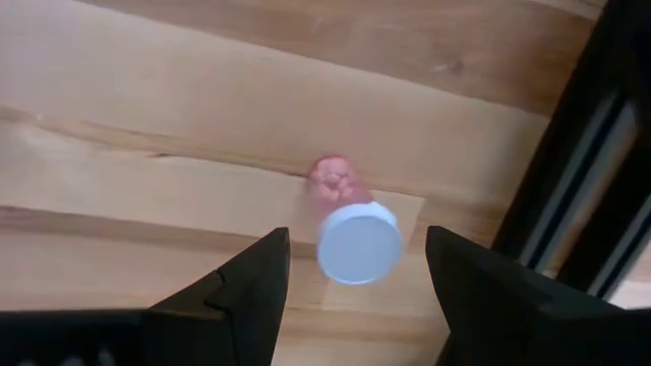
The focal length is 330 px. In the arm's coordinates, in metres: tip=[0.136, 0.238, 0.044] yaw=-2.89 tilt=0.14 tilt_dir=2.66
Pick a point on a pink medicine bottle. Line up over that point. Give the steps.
Pink medicine bottle: pixel (350, 234)
Spot straight below the gripper: (363, 239)
Gap right in the picture ~ -0.005 m
Gap up in the picture ~ 0.008 m
Picture right, in the arm's axes = (cos(yaw), sin(yaw)) = (cos(-2.89), sin(-2.89)) = (-0.969, -0.249)
Picture up, in the arm's axes = (-sin(yaw), cos(yaw)) = (0.249, -0.969)
Move = gap right * picture right + gap up * picture up = -0.005 * (-0.969, -0.249) + 0.008 * (0.249, -0.969) = (0.007, -0.007) m
Target = tip + move = (0.136, 0.238) + (0.007, -0.007) = (0.143, 0.231) m
Length of the move = sqrt(0.007**2 + (-0.007)**2) = 0.010 m
Lined up already (within 0.02 m)? 0.010 < 0.02, so yes
